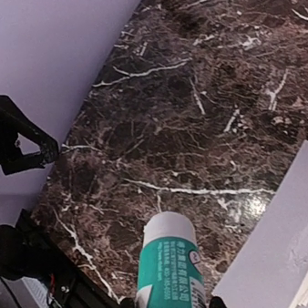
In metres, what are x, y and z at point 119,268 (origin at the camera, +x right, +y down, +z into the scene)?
(-0.054, 0.177, 0.462)

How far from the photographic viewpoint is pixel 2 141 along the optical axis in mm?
226

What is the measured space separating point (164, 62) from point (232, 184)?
1.002 ft

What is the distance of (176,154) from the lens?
47.9cm

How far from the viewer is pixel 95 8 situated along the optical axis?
74.6 cm

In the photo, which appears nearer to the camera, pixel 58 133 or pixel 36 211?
pixel 36 211

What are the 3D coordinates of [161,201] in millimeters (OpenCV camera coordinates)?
(11, 71, 461)

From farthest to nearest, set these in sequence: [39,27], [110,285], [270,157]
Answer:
1. [39,27]
2. [110,285]
3. [270,157]

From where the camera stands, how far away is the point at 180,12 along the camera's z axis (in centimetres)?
63.4

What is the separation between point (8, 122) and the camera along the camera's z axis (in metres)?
0.219

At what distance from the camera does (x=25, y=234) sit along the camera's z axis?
0.673 metres

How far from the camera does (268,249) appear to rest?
0.327 meters

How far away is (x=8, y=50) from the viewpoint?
24.69 inches

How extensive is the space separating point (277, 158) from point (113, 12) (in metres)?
0.624

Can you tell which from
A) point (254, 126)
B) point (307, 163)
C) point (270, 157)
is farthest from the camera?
point (254, 126)

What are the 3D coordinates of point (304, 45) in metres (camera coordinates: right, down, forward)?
(0.217, -0.157, 0.397)

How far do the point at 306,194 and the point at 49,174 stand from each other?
57.1 centimetres

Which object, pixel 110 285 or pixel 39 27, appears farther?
pixel 39 27

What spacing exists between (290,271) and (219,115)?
0.804 feet

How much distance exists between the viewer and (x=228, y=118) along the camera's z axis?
440 mm

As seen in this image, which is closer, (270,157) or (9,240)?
(270,157)

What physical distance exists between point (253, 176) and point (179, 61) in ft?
0.930

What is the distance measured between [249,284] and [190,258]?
26.9cm
